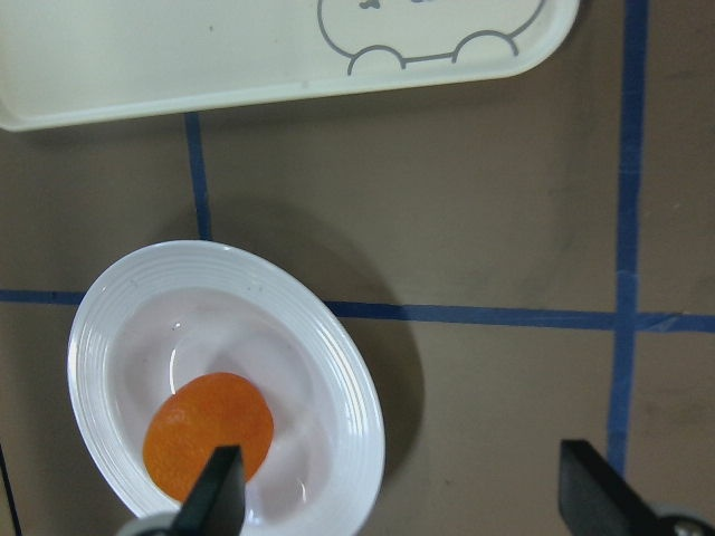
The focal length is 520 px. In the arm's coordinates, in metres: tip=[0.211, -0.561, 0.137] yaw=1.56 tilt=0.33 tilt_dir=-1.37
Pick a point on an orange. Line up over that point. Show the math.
Orange: pixel (219, 410)
Where the gripper would land: (461, 324)
Offset right in the picture ≈ -0.130 m
Offset up in the picture ≈ -0.047 m
Picture right, in the arm's axes = (cos(yaw), sin(yaw)) = (cos(1.56), sin(1.56)) = (0.011, 1.000)
Picture up, in the arm's axes = (-sin(yaw), cos(yaw)) = (-1.000, 0.011)
Move = offset right × picture right + offset up × picture up = -0.130 × (0.011, 1.000) + (-0.047) × (-1.000, 0.011) = (0.046, -0.131) m
Target = tip + move = (0.211, -0.561) + (0.046, -0.131) = (0.257, -0.692) m
Distance to move = √(0.046² + (-0.131)²) = 0.139 m
Lined up already (within 0.02 m)? 0.139 ≥ 0.02, so no
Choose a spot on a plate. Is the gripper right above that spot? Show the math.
Plate: pixel (184, 309)
Where the gripper would land: (461, 324)
Offset right in the picture ≈ -0.172 m
Offset up in the picture ≈ 0.002 m
Picture right, in the arm's axes = (cos(yaw), sin(yaw)) = (cos(1.56), sin(1.56)) = (0.011, 1.000)
Picture up, in the arm's axes = (-sin(yaw), cos(yaw)) = (-1.000, 0.011)
Move = offset right × picture right + offset up × picture up = -0.172 × (0.011, 1.000) + 0.002 × (-1.000, 0.011) = (-0.004, -0.172) m
Target = tip + move = (0.211, -0.561) + (-0.004, -0.172) = (0.207, -0.733) m
Distance to move = √((-0.004)² + (-0.172)²) = 0.172 m
Lined up (within 0.02 m)? 0.172 ≥ 0.02, so no
